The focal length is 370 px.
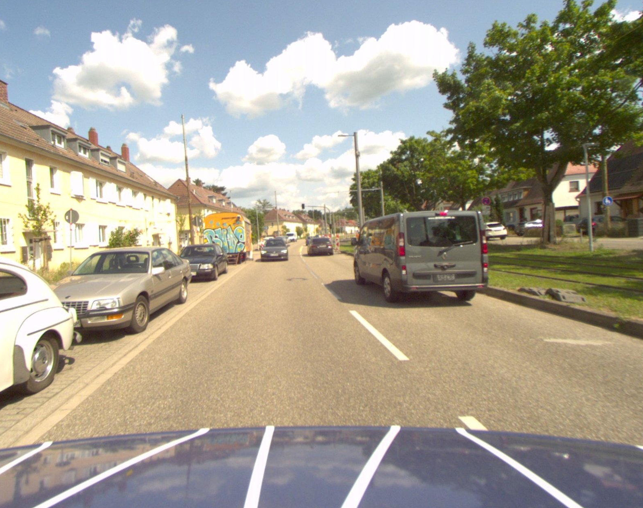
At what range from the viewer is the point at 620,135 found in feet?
71.2

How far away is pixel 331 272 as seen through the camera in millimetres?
16537

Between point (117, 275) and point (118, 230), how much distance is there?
59.5 feet

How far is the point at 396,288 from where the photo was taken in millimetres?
7798

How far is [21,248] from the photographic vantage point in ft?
48.8

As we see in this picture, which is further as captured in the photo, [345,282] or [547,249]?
[547,249]

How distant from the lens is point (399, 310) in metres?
7.77

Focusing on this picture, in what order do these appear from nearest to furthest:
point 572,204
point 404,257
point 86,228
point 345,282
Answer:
point 404,257
point 345,282
point 86,228
point 572,204

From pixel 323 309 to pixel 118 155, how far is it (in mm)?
33122

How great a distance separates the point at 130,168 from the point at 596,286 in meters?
33.6

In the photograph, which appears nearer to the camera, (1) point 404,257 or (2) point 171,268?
(1) point 404,257

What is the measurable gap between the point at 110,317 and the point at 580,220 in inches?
1689

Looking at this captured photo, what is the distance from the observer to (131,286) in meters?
6.08

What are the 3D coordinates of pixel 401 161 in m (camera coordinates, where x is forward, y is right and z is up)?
(41.25, 8.19, 10.01)

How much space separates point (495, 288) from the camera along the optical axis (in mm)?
7056

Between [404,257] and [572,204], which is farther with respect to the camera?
[572,204]

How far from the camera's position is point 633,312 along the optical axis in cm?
726

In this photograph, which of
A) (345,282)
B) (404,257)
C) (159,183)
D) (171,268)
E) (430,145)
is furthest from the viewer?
(159,183)

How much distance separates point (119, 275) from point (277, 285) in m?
5.56

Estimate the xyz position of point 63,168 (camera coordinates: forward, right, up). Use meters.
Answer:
(18.10, -14.02, 4.59)

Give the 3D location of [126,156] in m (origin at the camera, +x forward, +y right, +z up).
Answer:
(33.00, -18.88, 9.38)

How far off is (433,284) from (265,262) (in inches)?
715

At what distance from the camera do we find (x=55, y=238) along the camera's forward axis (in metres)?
17.6
